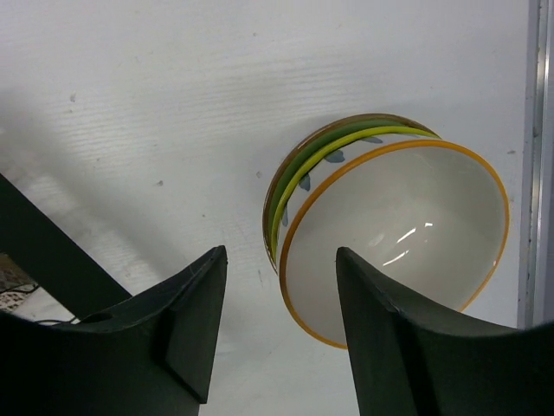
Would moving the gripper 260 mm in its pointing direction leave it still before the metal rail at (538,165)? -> no
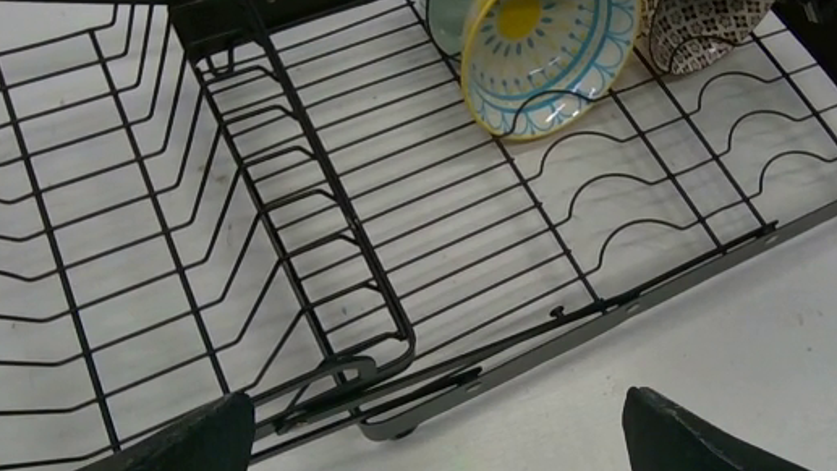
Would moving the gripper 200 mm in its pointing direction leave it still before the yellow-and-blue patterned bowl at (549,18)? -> yes
